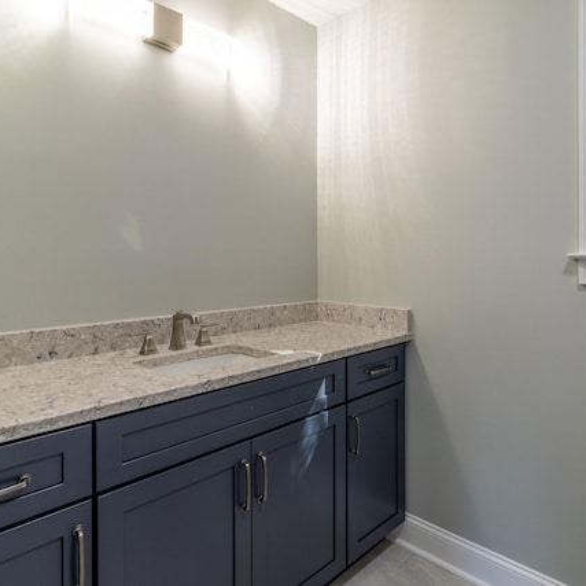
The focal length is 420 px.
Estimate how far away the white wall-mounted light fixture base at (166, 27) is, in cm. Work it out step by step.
Edges: (163, 5), (163, 49)
Real size ≈ 16.6 cm
Apparent size = 49 - 5 = 44 px
Depth = focal length × real size / apparent size = 420 × 16.6 / 44 = 158.5 cm
